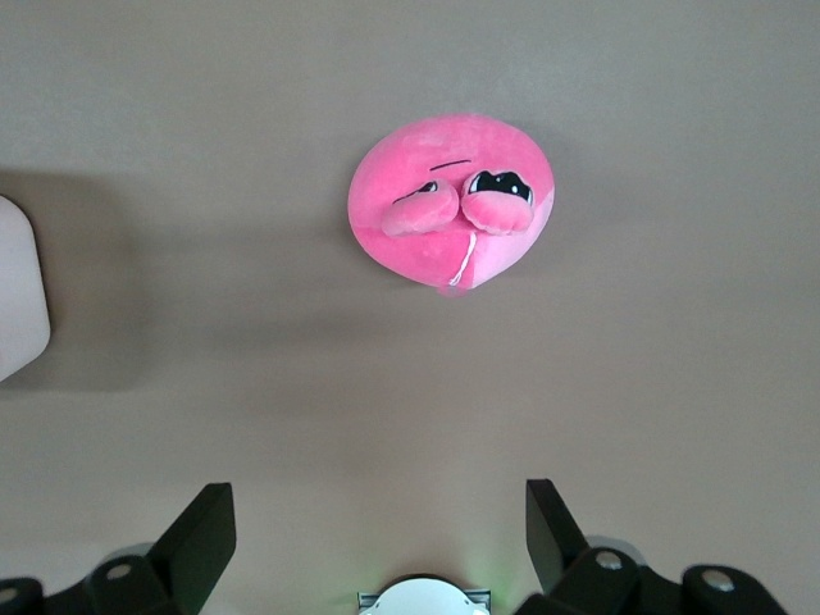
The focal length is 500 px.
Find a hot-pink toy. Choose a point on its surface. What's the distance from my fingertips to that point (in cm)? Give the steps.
Where the fingertips would meet: at (380, 490), depth ≈ 16.4 cm
Hot-pink toy: at (451, 195), depth ≈ 35.7 cm
Ahead = object depth - fingertip depth = 35.7 - 16.4 = 19.3 cm
Right of the fingertips ≈ 3.9 cm
Down from the fingertips ≈ -14.2 cm
Total distance = √(ahead² + right² + down²) = √(19.3² + 3.9² + (-14.2)²) = 24.3 cm
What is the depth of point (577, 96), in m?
0.498
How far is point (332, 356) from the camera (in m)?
0.588
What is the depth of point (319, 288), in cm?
56.2
